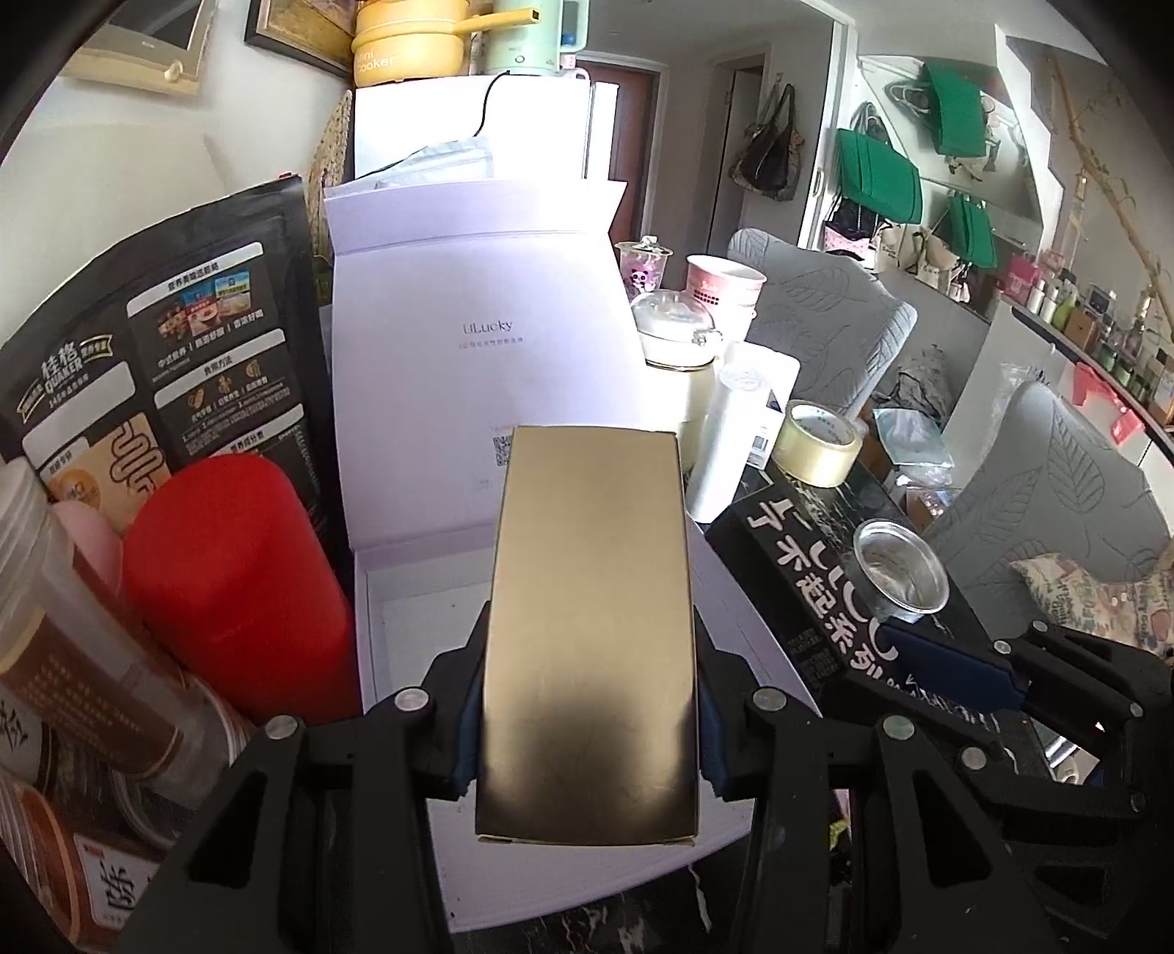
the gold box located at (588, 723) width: 4.3 centimeters
